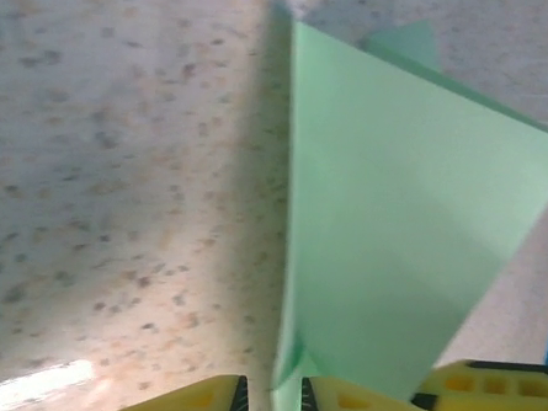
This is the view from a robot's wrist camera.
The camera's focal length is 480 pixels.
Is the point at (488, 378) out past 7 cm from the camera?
yes
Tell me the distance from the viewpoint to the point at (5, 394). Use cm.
9.3 cm or so.
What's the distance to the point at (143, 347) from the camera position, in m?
Roughly 0.116 m from the viewpoint.
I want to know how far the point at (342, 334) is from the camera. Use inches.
Its depth is about 6.0 in.
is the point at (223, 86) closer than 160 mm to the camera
yes
